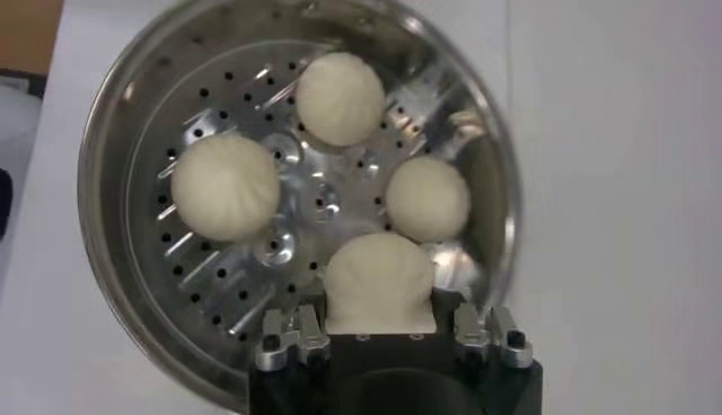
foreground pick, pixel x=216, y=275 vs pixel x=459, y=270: Pixel x=216, y=275.
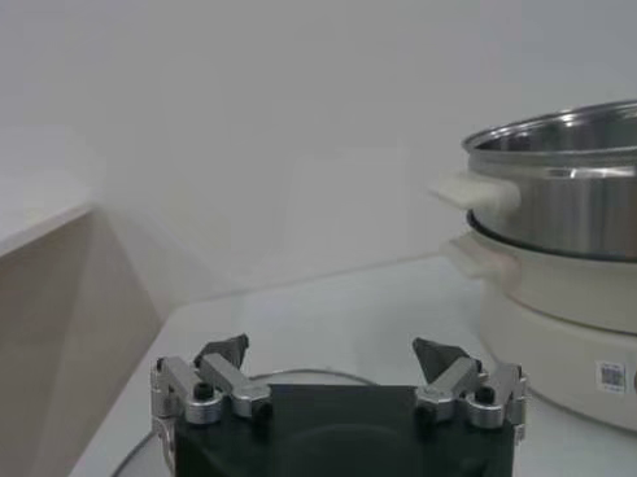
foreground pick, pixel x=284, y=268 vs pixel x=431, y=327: Pixel x=431, y=327.
